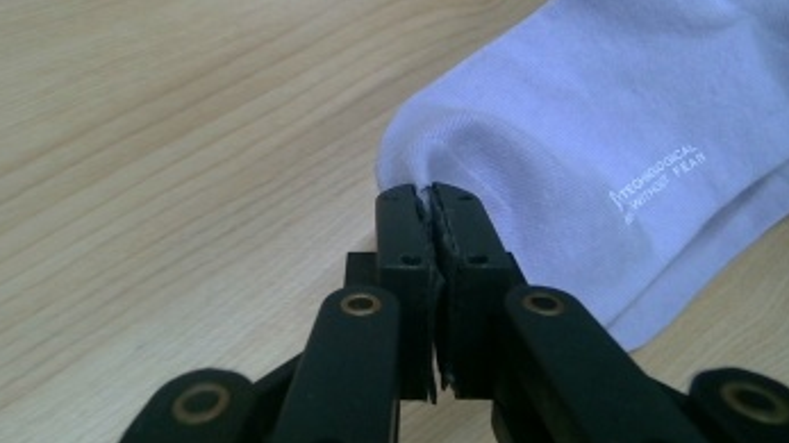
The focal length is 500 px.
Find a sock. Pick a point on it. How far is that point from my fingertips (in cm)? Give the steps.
Where the fingertips would meet: at (415, 230), depth: about 11.4 cm
Sock: at (621, 114), depth: about 14.8 cm
Ahead = object depth - fingertip depth = 14.8 - 11.4 = 3.4 cm
Right of the fingertips: about 6.5 cm
Down from the fingertips: about -3.3 cm
Straight-line distance = sqrt(ahead^2 + right^2 + down^2) = sqrt(3.4^2 + 6.5^2 + (-3.3)^2) = 8.0 cm
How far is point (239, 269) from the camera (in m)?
0.170
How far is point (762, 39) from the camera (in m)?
0.163
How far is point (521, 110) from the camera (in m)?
0.135
